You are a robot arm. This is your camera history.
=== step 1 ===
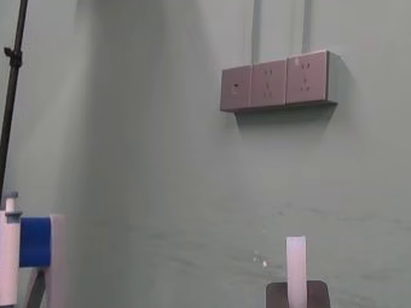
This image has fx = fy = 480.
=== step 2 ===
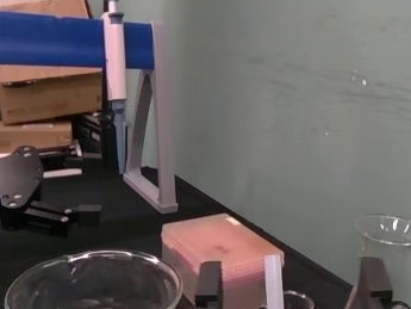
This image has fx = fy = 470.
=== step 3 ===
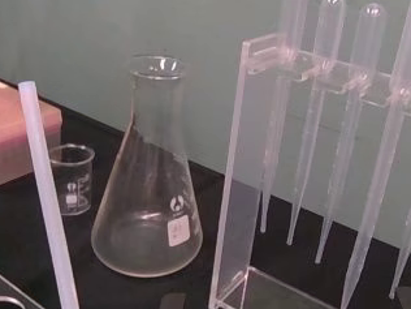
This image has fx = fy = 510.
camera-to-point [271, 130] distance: 0.3 metres
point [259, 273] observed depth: 0.4 metres
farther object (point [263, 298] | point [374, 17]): Point [263, 298]
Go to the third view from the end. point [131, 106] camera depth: 1.3 metres
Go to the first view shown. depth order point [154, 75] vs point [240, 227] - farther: Point [154, 75]
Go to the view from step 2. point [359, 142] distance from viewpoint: 0.8 metres
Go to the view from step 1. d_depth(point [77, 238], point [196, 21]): 0.3 metres
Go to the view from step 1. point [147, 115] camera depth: 1.2 metres
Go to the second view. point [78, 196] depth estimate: 0.8 metres
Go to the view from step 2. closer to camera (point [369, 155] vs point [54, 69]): Point [369, 155]
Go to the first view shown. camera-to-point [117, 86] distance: 1.4 metres
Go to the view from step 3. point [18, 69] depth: 1.2 metres
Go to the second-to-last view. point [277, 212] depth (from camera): 1.1 metres
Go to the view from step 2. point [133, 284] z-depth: 0.3 metres
